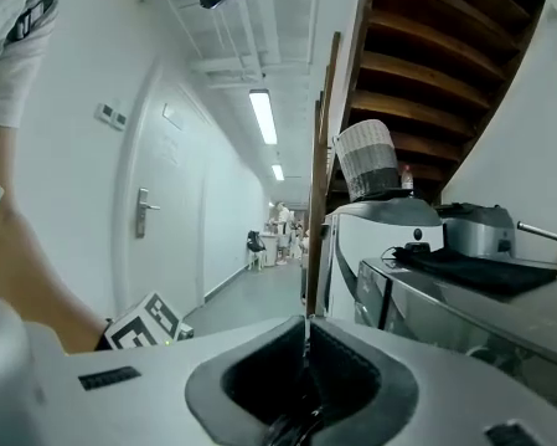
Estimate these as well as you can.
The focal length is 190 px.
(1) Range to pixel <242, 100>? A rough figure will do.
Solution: 2.25 meters.
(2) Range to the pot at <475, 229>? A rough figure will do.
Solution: 0.73 meters.
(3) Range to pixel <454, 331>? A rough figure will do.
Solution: 0.12 meters.
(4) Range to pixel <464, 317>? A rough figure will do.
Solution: 0.11 meters.
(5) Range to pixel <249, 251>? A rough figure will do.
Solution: 4.04 meters.
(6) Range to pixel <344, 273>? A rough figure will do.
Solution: 0.83 meters.
